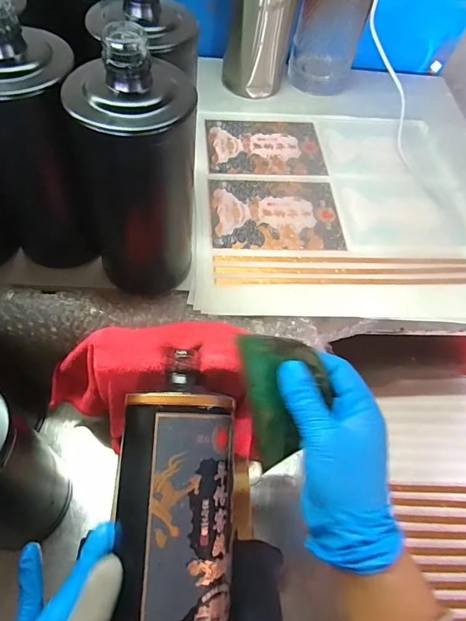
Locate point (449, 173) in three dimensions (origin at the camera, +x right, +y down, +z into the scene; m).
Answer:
(0.261, -0.167, 0.503)

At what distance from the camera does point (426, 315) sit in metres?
0.392

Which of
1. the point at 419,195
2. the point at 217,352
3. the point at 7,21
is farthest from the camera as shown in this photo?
the point at 419,195

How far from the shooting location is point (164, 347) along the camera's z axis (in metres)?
0.315

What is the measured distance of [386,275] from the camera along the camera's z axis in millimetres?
407

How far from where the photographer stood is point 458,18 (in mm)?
571

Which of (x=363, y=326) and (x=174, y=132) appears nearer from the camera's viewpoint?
(x=174, y=132)

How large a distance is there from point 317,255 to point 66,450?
0.450 metres

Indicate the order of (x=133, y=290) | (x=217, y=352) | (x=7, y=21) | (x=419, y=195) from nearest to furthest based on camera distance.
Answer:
(x=7, y=21), (x=217, y=352), (x=133, y=290), (x=419, y=195)

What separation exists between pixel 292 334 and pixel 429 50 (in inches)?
21.17

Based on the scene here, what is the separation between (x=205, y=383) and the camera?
0.318 meters

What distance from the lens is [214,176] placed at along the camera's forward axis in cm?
45.3

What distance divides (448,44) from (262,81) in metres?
0.300

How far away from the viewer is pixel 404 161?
50.4 cm

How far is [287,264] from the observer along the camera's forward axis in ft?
1.300

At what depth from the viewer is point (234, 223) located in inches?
16.49

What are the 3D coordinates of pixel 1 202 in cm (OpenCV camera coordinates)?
(-18.7, -8.7, 32.6)

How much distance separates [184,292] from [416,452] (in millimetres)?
290

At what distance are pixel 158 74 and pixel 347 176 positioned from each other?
29.3 cm

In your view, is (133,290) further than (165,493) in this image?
Yes

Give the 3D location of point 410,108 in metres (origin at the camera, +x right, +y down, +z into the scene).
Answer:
(0.242, -0.277, 0.563)

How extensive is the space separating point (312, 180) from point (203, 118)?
15.9cm

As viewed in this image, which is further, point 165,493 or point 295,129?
point 295,129
